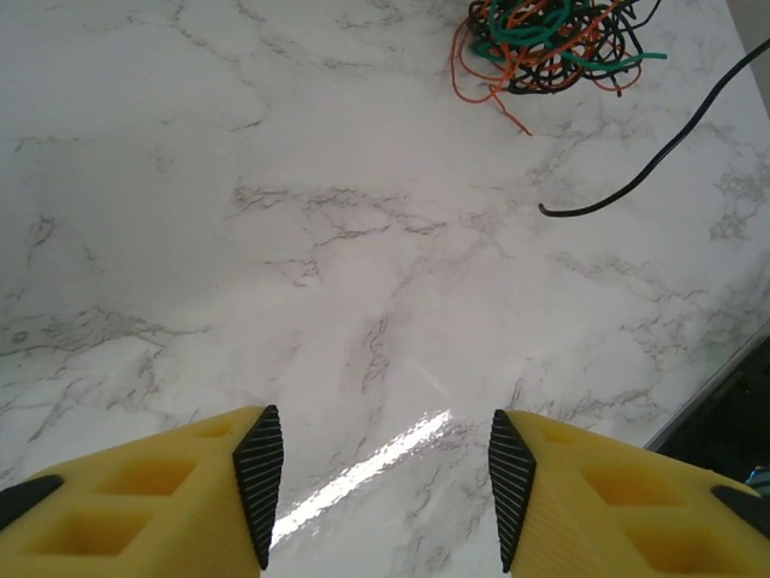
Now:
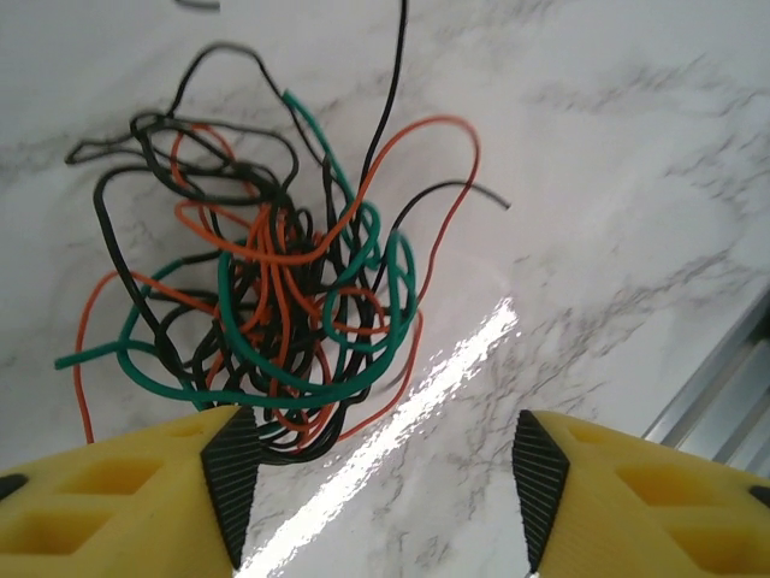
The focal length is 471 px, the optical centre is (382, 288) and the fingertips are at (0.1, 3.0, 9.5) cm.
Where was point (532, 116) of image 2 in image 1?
[552, 268]
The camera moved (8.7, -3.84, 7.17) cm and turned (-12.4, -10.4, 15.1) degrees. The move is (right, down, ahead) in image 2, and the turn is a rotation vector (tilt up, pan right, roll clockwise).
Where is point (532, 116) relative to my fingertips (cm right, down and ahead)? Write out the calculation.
In image 1: (552, 268)
Lens distortion: small
Corrected for the turn = (552, 268) rotated by (12.4, 10.4, -15.1) degrees = (639, 95)
Parallax in x = 639 - 532 = 107 px
Pixels from centre = 639 - 382 = 257 px
Depth = (focal length × move right - pixels from centre × move ahead) / parallax = (471 × 8.7 - 257 × 7.17) / 107 = (4097.7 - 1842.69) / 107 = 2255.01 / 107 = 21.1 cm
Right of the camera = (x - centre x) × depth / focal length = (532 - 382) × 21.1 / 471 = 6.7 cm
Down from the camera = (y - centre y) × depth / focal length = (116 - 288) × 21.1 / 471 = -7.7 cm
From the fingertips = (right, down, depth) - fingertips = (6.7, -7.7, 21.1) - (0.1, 3.0, 9.5) = (6.6, -10.7, 11.6) cm
Would the fingertips close on that exact spot? no
